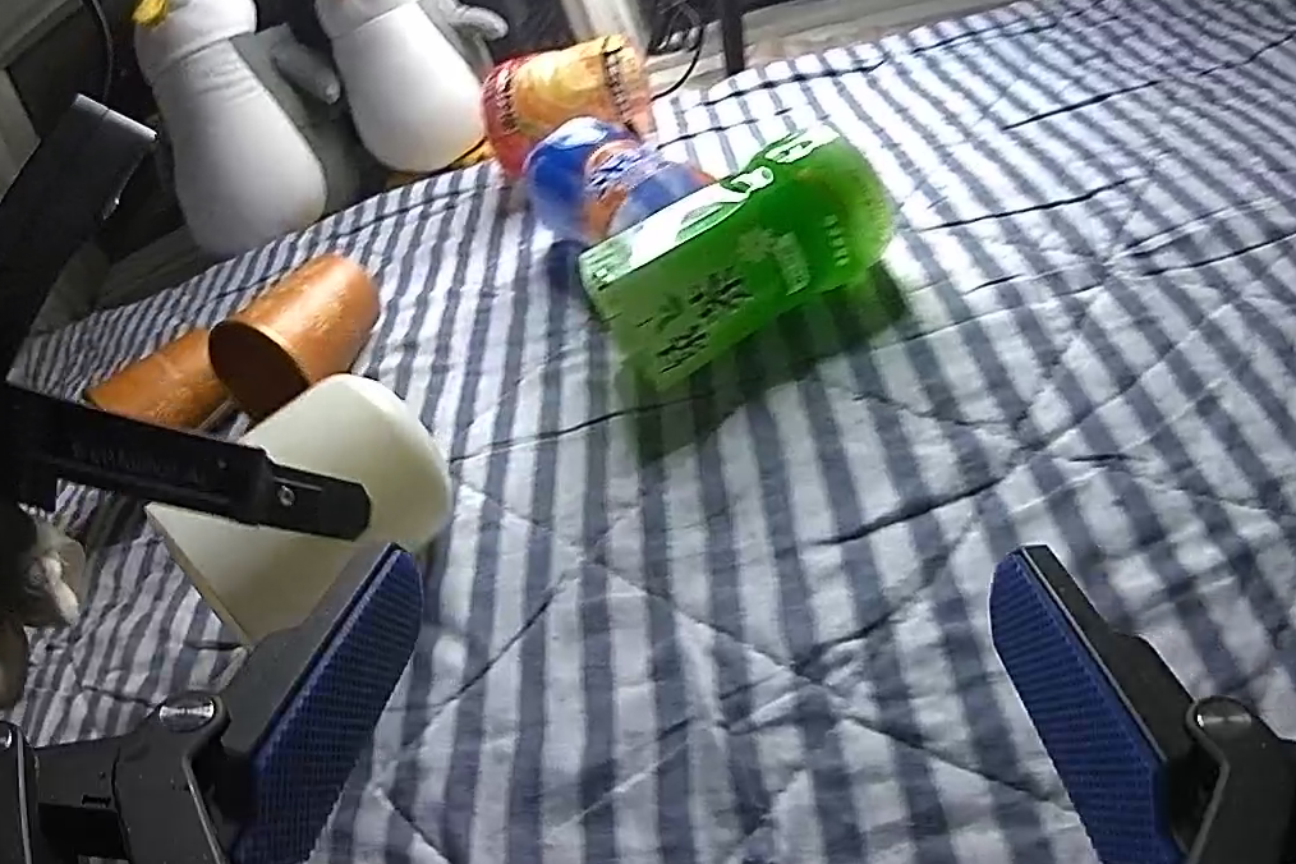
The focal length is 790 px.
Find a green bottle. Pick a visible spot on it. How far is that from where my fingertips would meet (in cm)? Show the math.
Where the fingertips would meet: pixel (709, 550), depth ~ 12.9 cm
Green bottle: pixel (802, 217), depth ~ 29.7 cm
Forward = object depth - fingertip depth = 29.7 - 12.9 = 16.8 cm
Right of the fingertips ~ 3.7 cm
Down from the fingertips ~ -8.1 cm
Total distance = sqrt(forward**2 + right**2 + down**2) = sqrt(16.8**2 + 3.7**2 + (-8.1)**2) = 19.0 cm
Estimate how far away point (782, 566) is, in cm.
23.2
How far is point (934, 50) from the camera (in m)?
0.509
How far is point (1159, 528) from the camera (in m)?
0.198
